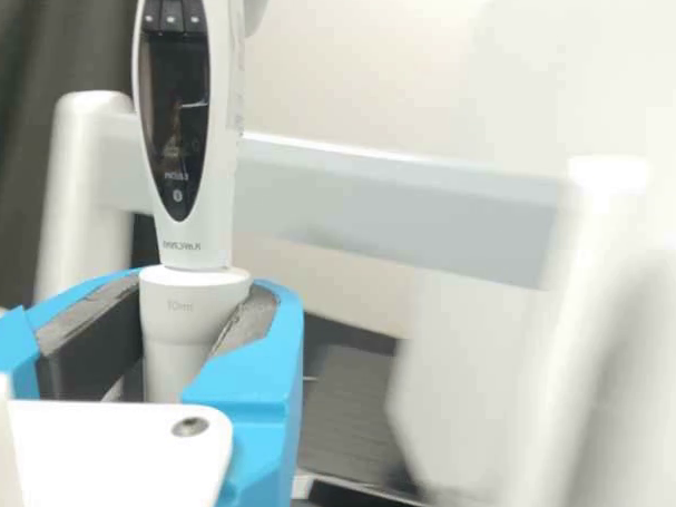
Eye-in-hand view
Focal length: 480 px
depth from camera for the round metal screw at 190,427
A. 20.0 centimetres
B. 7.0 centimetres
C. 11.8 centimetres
B. 7.0 centimetres
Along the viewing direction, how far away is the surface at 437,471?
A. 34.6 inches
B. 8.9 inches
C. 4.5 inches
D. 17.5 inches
D. 17.5 inches
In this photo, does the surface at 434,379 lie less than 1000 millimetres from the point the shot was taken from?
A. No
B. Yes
B. Yes
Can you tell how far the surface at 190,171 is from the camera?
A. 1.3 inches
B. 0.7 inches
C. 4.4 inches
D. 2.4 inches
C. 4.4 inches
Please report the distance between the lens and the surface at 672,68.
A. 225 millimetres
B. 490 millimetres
A. 225 millimetres
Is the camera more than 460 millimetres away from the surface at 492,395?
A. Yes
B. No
B. No
